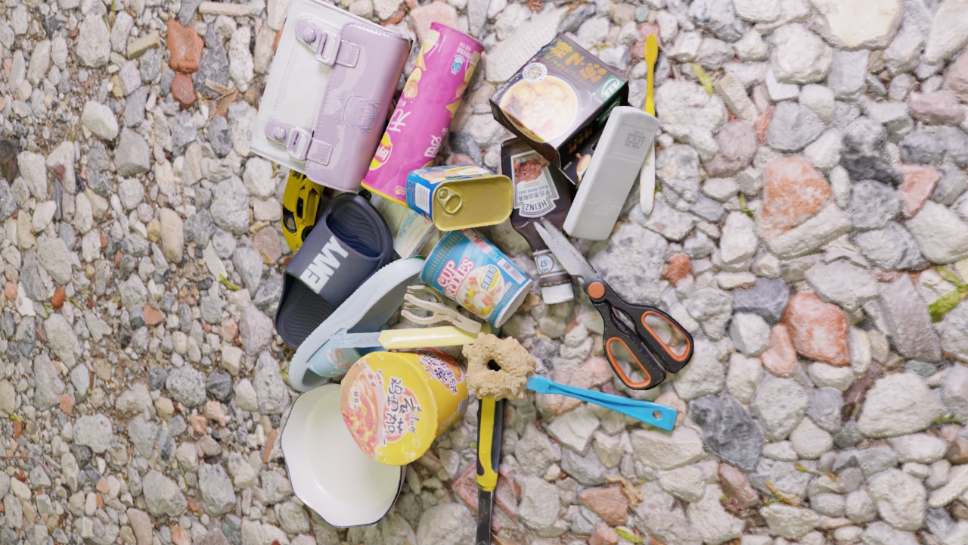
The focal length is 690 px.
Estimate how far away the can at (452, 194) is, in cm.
79.9
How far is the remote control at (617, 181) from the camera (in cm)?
74.7
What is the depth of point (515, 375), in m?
0.777
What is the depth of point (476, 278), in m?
0.774
